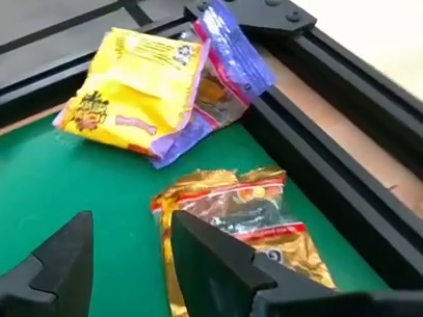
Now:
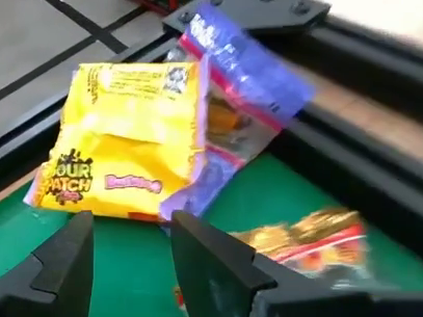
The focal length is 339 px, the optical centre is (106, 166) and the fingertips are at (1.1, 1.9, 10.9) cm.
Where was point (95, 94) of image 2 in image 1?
[120, 53]
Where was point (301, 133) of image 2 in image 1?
[264, 111]
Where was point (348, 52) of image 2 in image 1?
[321, 61]
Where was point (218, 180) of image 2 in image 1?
[198, 134]
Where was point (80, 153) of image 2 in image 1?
[101, 95]
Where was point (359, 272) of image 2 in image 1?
[274, 204]
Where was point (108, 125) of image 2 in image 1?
[126, 78]
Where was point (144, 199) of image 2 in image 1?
[141, 136]
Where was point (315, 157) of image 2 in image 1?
[269, 129]
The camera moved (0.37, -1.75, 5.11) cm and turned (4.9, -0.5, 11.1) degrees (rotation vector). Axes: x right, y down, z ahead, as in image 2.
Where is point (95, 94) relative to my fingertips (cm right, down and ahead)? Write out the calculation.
Match in image 1: (120, 53)
Lens distortion: small
Corrected for the turn = (120, 53) rotated by (-4.9, 0.5, -11.1) degrees = (104, 83)
Disparity in y = 83 - 94 = -11 px
Pixels from centre = 83 - 166 = -83 px
Depth = (focal length * move down - pixels from centre * move ahead) / disparity = (339 * (-1.75) - (-83) * 5.11) / (-11) = (-593.25 - (-424.13)) / (-11) = -169.12 / (-11) = 15.4 cm
Right of the camera = (x - centre x) * depth / focal length = (95 - 106) * 15.4 / 339 = -0.5 cm
Down from the camera = (y - centre y) * depth / focal length = (94 - 166) * 15.4 / 339 = -3.3 cm
Offset = (right, down, depth) - fingertips = (-0.5, -3.3, 15.4) - (1.1, 1.9, 10.9) = (-1.6, -5.2, 4.5) cm
If I closed now, would that point be between the fingertips? no
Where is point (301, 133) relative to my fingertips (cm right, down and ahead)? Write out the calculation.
Match in image 1: (264, 111)
Lens distortion: small
Corrected for the turn = (264, 111) rotated by (-4.9, 0.5, -11.1) degrees = (255, 111)
Disparity in x = 255 - 301 = -46 px
Pixels from centre = 255 - 106 = 149 px
Depth = (focal length * move right - pixels from centre * move ahead) / disparity = (339 * 0.37 - 149 * 5.11) / (-46) = (125.43 - 761.39) / (-46) = -635.96 / (-46) = 13.8 cm
Right of the camera = (x - centre x) * depth / focal length = (301 - 106) * 13.8 / 339 = 7.9 cm
Down from the camera = (y - centre y) * depth / focal length = (133 - 166) * 13.8 / 339 = -1.3 cm
Offset = (right, down, depth) - fingertips = (7.9, -1.3, 13.8) - (1.1, 1.9, 10.9) = (6.8, -3.2, 2.9) cm
If I closed now, would that point be between the fingertips? no
